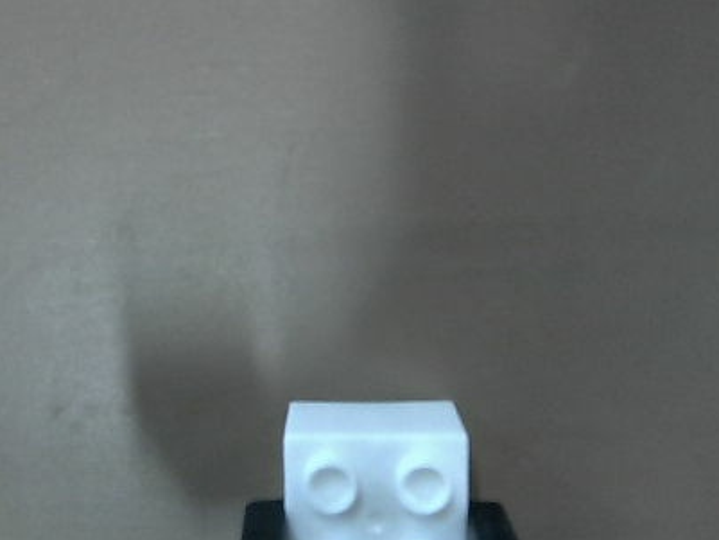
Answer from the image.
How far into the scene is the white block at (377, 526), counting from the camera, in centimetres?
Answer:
roughly 14.7 centimetres
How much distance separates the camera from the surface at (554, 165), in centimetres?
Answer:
roughly 16.0 centimetres
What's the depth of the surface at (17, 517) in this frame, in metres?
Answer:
roughly 0.168 metres
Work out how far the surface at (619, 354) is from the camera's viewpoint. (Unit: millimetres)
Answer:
roughly 166 millimetres
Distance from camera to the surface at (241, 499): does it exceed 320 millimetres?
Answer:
no
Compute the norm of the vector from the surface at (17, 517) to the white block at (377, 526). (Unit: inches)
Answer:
roughly 3.0 inches
